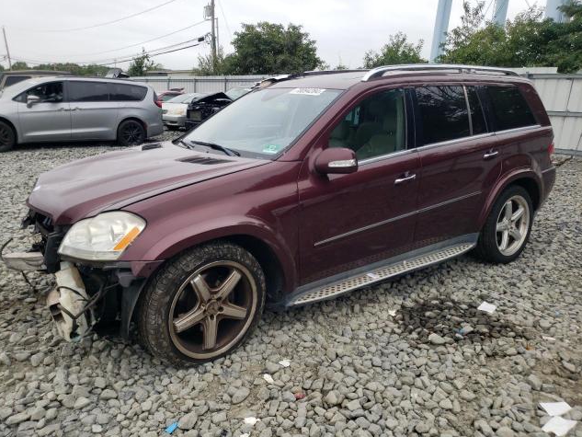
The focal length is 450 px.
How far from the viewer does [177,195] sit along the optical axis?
2.48 m

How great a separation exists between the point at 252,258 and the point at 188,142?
138 cm

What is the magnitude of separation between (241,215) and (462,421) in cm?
163

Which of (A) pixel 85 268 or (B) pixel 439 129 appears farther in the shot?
(B) pixel 439 129

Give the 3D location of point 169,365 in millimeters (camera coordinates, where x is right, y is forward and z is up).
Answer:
(-737, 2707, -893)

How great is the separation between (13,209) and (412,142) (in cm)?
520

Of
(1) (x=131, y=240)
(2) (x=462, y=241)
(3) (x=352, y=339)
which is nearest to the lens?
(1) (x=131, y=240)

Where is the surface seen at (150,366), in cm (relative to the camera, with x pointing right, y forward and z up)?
(-86, 272, -90)

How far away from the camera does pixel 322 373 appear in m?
2.69

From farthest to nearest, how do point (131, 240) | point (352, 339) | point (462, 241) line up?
point (462, 241) → point (352, 339) → point (131, 240)

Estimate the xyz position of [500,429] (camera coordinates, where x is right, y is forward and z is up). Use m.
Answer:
(1.06, 2.25, -1.06)

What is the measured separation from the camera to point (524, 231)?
173 inches

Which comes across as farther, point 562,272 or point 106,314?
point 562,272

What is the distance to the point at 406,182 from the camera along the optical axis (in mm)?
3309

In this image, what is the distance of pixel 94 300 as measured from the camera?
2384 millimetres

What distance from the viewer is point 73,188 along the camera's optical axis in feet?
9.00

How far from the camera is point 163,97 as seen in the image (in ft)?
58.4

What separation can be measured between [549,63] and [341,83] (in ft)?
59.2

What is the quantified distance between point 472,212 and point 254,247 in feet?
6.88

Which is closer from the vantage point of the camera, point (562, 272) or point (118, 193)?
point (118, 193)

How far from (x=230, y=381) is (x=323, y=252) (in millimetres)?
1006

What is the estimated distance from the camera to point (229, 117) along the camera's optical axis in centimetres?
373

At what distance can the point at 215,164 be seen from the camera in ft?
9.42
